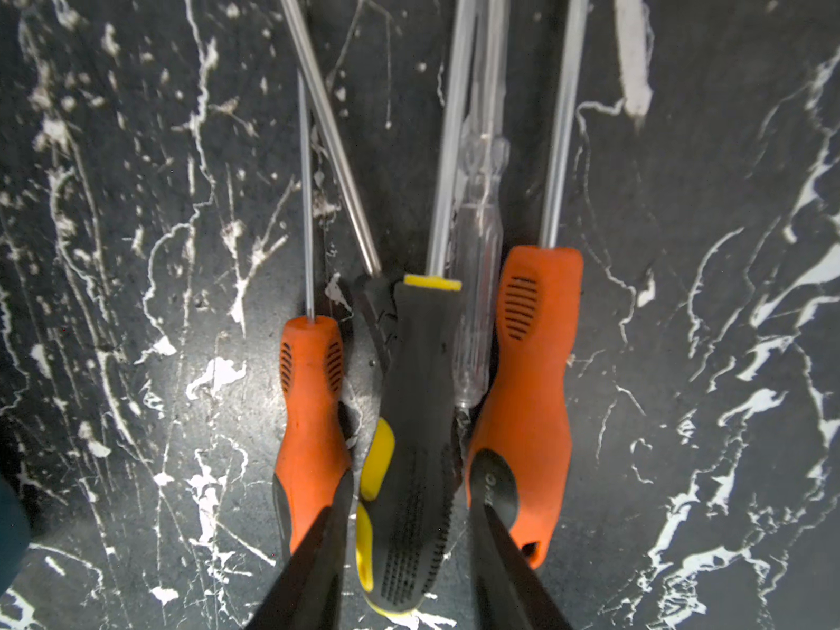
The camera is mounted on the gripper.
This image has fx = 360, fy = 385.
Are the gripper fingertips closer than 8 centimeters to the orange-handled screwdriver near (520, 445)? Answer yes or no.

yes

